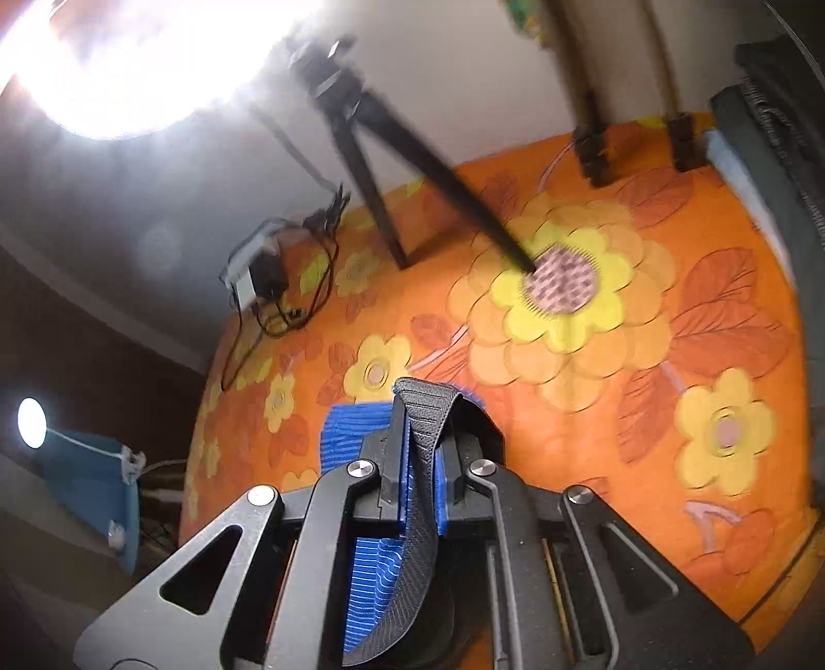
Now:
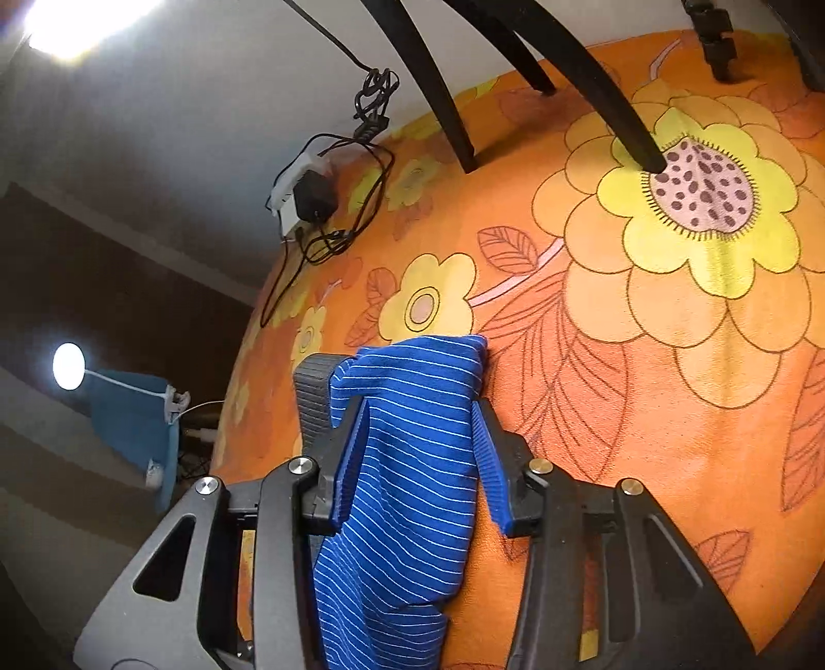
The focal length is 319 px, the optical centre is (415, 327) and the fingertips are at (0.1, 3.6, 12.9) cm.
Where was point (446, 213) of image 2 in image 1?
[387, 303]
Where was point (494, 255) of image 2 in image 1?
[423, 336]
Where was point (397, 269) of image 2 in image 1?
[352, 345]
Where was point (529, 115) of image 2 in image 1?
[445, 222]
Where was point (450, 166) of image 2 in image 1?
[387, 262]
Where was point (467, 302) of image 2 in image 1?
[407, 368]
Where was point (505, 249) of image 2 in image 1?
[430, 331]
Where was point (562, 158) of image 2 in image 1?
[468, 264]
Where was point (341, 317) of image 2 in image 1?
[310, 382]
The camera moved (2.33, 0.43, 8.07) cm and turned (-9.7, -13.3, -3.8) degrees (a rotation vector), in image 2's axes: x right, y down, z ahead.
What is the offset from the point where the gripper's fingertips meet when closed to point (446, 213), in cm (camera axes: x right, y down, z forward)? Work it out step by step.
In image 1: (387, 303)
Lens distortion: too large to triangulate
Depth ≈ 19.6 cm
Right of the camera ≈ 2.0 cm
Down from the camera ≈ -7.3 cm
Offset = (right, down, depth) - fingertips = (2.0, -7.3, 19.6) - (0.1, 3.6, 12.9) = (1.9, -10.9, 6.7) cm
If I closed now, would that point be between the fingertips? no
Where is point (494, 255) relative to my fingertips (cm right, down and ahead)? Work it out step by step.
In image 1: (423, 336)
Lens distortion: too large to triangulate
Depth ≈ 15.3 cm
Right of the camera ≈ 3.9 cm
Down from the camera ≈ -3.6 cm
Offset = (right, down, depth) - fingertips = (3.9, -3.6, 15.3) - (0.1, 3.6, 12.9) = (3.8, -7.2, 2.4) cm
If I closed now, would that point be between the fingertips? no
